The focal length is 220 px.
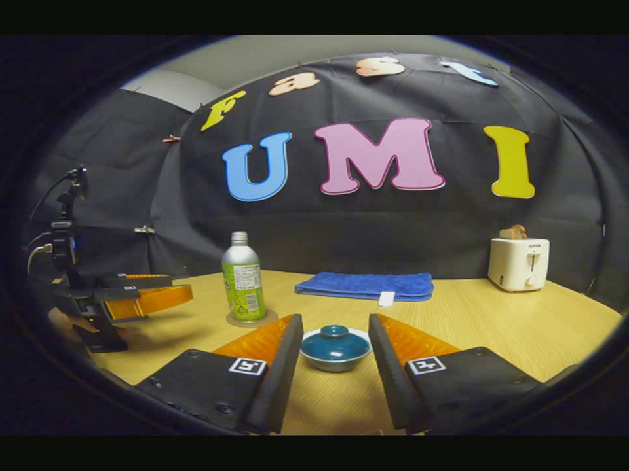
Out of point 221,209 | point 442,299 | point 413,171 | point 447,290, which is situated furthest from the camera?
point 221,209

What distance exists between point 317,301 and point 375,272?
0.248 meters

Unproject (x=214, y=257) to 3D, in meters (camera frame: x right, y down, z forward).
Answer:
(-0.437, 0.104, 0.832)

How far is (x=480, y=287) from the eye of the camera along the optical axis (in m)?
0.408

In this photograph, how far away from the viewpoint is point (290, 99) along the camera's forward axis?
0.649 meters

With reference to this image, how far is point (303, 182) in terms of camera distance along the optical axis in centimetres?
65.2

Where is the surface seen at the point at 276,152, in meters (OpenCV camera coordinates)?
(-0.137, -0.326, 0.662)

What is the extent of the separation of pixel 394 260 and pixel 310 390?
512mm

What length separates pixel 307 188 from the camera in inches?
25.59

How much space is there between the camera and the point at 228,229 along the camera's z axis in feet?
2.587

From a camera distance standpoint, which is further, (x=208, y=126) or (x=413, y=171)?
(x=208, y=126)

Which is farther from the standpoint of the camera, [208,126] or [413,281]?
[208,126]

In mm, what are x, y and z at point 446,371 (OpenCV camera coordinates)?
(49, 60, 51)

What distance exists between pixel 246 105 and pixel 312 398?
106.6 cm

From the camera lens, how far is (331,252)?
2.190 feet

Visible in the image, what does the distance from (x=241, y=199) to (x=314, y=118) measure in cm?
42.3

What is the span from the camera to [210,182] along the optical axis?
0.789 metres

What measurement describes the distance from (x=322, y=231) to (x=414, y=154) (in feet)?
1.288

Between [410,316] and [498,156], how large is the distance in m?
0.559

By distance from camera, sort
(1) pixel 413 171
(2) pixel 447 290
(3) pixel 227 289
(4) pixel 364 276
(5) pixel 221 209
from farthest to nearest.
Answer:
(5) pixel 221 209
(4) pixel 364 276
(1) pixel 413 171
(2) pixel 447 290
(3) pixel 227 289

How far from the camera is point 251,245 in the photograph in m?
0.782

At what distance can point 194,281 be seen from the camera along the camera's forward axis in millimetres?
631

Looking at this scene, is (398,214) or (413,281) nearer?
(413,281)
